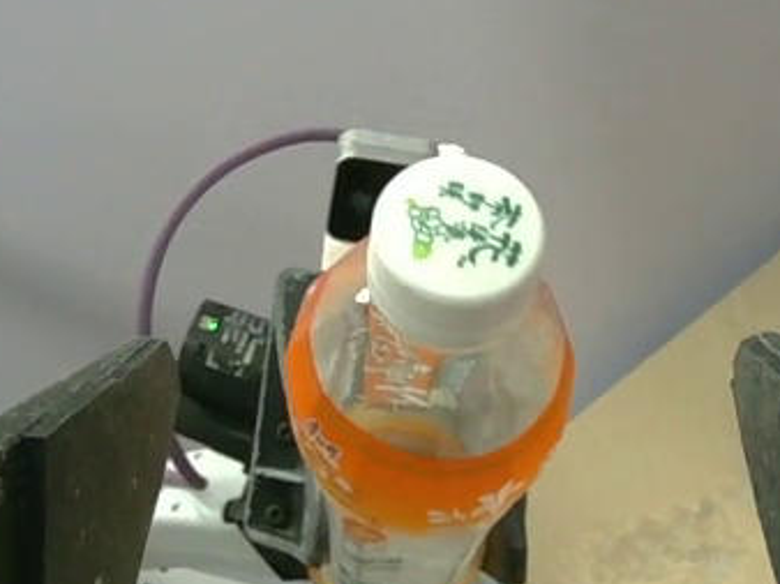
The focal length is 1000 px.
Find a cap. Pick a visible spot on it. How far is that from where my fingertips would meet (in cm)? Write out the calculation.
Where the fingertips would meet: at (454, 351), depth ≈ 15.0 cm
Cap: at (455, 241), depth ≈ 16.4 cm
Forward = object depth - fingertip depth = 16.4 - 15.0 = 1.4 cm
Right of the fingertips ≈ 0.0 cm
Down from the fingertips ≈ -1.6 cm
Total distance = sqrt(forward^2 + right^2 + down^2) = sqrt(1.4^2 + 0.0^2 + (-1.6)^2) = 2.1 cm
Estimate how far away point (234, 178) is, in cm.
80.0
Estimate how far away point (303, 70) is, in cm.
78.1
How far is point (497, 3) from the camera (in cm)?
80.1
